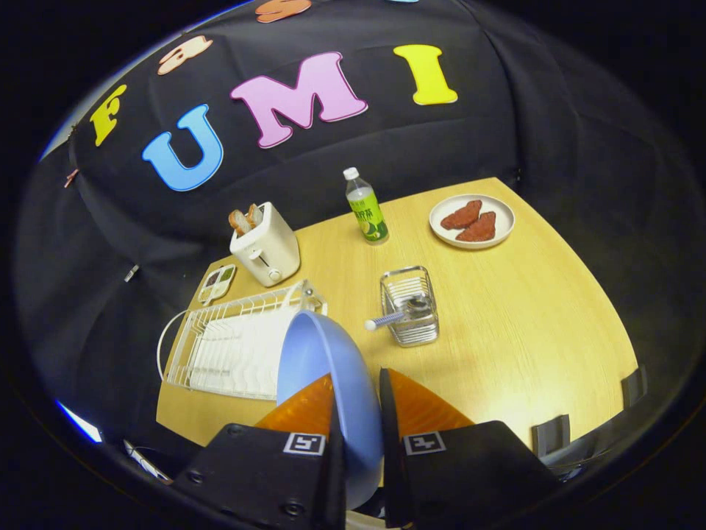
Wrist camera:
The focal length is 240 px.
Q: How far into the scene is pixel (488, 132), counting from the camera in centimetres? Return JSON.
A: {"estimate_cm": 62.3}
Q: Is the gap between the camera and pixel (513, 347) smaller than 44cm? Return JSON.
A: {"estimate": true}
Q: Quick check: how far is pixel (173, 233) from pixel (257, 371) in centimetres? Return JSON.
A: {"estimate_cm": 74.3}
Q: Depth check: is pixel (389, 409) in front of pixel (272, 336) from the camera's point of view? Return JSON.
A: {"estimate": true}
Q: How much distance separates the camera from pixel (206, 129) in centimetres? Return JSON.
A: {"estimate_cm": 51.4}
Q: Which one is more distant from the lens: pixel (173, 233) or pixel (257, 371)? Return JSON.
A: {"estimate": "pixel (173, 233)"}
